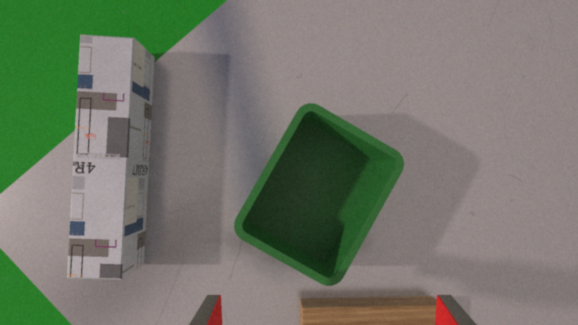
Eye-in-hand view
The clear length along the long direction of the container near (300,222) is 74 millimeters.
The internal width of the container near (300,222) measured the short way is 57 millimeters.
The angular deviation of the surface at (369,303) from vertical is 1 deg.
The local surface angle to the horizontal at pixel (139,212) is 90 deg.
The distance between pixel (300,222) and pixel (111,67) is 142 millimeters.
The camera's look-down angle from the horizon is 87 deg.
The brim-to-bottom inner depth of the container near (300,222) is 42 millimeters.
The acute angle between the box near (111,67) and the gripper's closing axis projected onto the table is 87 deg.
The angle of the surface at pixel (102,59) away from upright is 90 deg.
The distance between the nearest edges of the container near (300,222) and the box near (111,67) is 60 millimeters.
